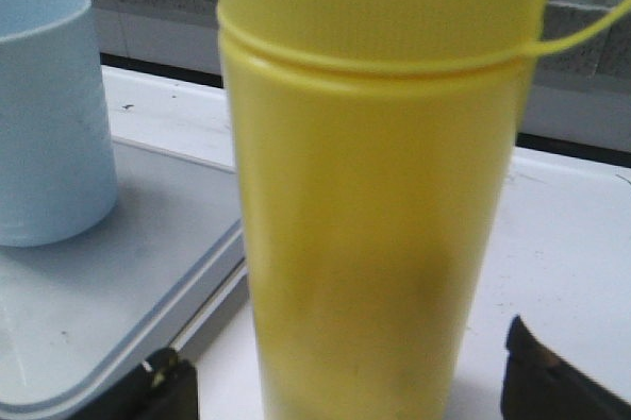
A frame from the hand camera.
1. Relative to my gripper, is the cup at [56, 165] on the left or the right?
Left.
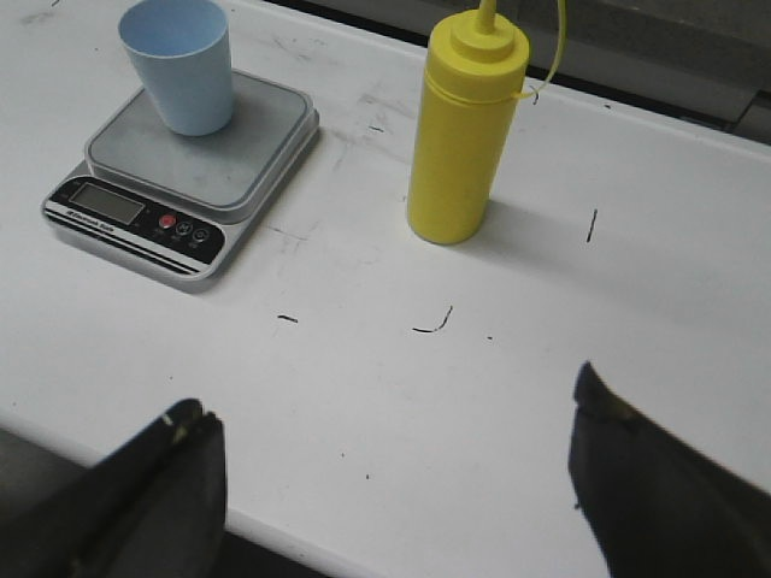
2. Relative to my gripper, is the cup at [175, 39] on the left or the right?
Left.
